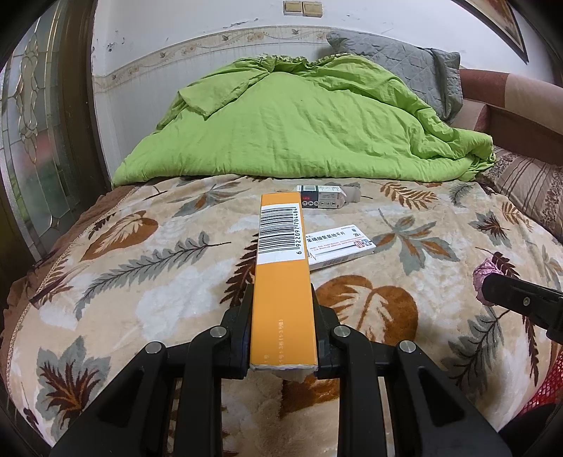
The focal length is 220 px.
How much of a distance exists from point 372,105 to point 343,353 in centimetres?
74.9

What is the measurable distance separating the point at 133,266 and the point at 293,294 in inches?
10.52

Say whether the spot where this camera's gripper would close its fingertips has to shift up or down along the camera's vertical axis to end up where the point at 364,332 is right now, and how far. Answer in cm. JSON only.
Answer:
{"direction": "down", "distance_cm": 5.0}

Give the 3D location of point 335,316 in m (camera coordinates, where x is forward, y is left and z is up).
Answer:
(0.089, -0.025, -0.037)

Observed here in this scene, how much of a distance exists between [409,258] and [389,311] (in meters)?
0.102

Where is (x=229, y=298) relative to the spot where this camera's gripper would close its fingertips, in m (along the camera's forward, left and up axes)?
(0.073, 0.050, -0.029)

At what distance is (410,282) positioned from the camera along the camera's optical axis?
210mm

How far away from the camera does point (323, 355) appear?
6.8 centimetres

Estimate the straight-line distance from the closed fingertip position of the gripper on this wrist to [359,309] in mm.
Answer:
102

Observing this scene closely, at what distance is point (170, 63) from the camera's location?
0.644 meters

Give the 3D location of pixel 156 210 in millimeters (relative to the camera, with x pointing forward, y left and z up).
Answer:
(377, 246, 47)

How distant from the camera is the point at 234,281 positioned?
22.6 cm

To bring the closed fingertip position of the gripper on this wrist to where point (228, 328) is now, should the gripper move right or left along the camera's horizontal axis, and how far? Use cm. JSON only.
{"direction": "left", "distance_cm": 2.0}

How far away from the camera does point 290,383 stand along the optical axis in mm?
129

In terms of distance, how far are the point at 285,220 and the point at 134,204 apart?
46.0 cm

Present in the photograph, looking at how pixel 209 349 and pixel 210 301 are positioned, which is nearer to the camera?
pixel 209 349

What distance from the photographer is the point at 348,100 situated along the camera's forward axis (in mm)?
581

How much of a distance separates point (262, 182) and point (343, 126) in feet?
0.975

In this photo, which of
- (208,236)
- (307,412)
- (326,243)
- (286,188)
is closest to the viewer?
(307,412)

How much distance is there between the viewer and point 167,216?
0.363m

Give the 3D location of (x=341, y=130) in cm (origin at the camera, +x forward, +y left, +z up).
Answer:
(54.4, -17.3, 29.3)

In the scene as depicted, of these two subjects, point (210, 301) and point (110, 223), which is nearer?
point (210, 301)

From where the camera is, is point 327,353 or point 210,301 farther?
point 210,301

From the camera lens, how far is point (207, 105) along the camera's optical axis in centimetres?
51.8

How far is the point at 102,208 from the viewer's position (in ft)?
1.381

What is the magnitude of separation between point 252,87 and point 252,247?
54.2cm

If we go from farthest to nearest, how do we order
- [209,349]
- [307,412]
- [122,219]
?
1. [122,219]
2. [307,412]
3. [209,349]
